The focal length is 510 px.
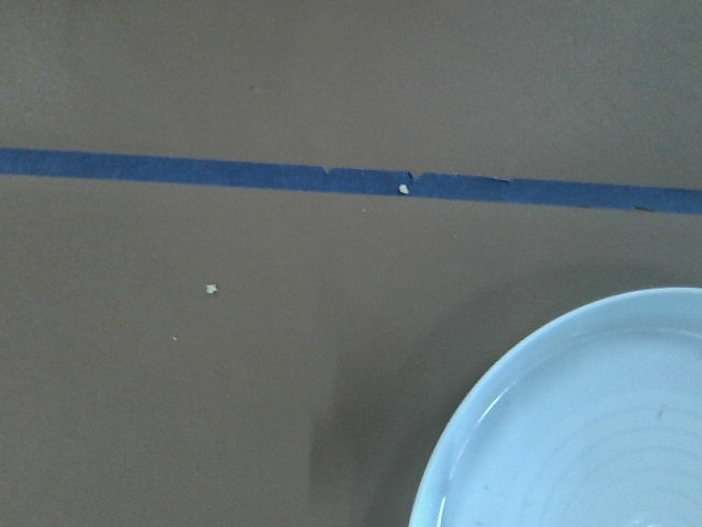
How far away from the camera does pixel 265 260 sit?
0.18 meters

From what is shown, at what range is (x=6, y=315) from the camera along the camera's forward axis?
17.3cm

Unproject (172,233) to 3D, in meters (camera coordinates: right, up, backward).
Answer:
(-0.063, 0.012, -0.180)

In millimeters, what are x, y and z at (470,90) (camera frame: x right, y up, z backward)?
(45, 66, -193)

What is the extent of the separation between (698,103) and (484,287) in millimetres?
114

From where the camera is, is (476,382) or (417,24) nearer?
(476,382)

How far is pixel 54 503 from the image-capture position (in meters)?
0.17

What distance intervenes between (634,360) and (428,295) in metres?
0.08

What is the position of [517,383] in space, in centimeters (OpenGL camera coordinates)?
(5.7, -4.0, -17.6)

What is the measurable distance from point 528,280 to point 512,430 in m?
0.05

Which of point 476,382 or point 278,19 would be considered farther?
point 278,19

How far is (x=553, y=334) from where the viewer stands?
0.17 metres

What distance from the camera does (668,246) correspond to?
0.625 ft

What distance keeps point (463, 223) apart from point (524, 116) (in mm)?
48

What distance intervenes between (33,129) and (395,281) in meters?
0.14

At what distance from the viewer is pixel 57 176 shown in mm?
180

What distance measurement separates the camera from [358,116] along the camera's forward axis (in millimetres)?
189

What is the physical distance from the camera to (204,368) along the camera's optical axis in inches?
6.91

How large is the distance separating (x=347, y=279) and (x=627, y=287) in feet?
0.34

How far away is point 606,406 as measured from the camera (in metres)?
0.18
